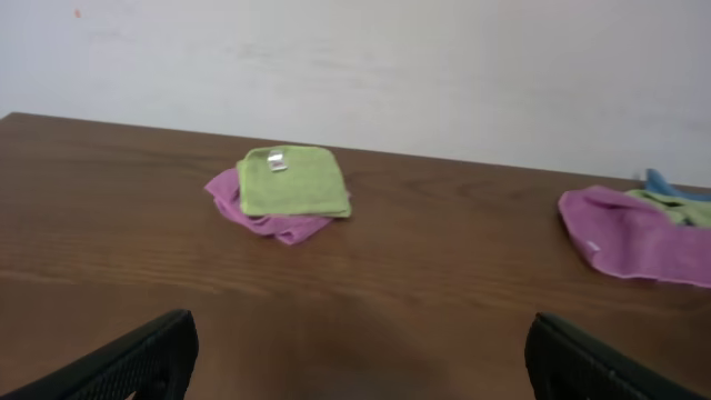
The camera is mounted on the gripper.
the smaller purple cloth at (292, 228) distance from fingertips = 0.40 metres
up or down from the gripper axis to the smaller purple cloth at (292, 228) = down
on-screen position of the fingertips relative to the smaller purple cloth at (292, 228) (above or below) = below
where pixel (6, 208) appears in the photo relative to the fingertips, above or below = above
